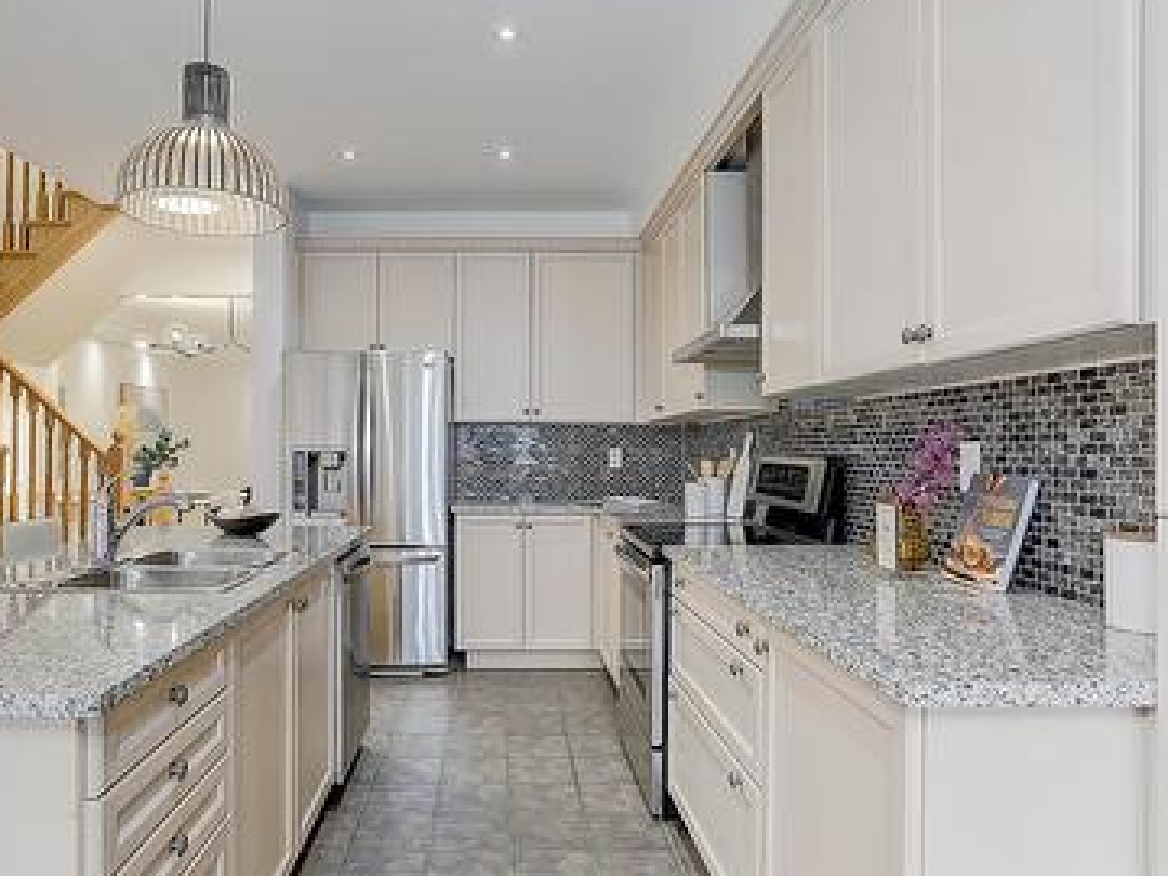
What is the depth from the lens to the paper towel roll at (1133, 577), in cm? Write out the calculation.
Edge pixels: (1130, 532), (1130, 633)
Physical span across the view ≈ 16.2 cm
Span in pixels = 633 - 532 = 101 px
Focal length ≈ 890 px
Depth = focal length × physical span / span in pixels = 890 × 16.2 / 101 = 142.8 cm
